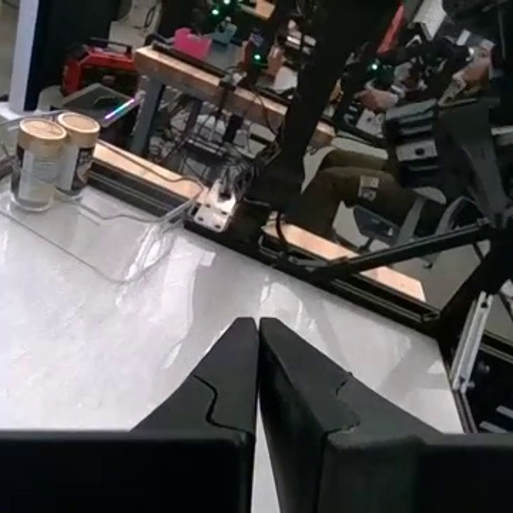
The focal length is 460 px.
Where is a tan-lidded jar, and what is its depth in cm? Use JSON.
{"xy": [83, 128], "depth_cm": 65.6}
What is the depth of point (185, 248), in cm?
71.3
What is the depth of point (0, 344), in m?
0.461
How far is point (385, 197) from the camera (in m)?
2.150
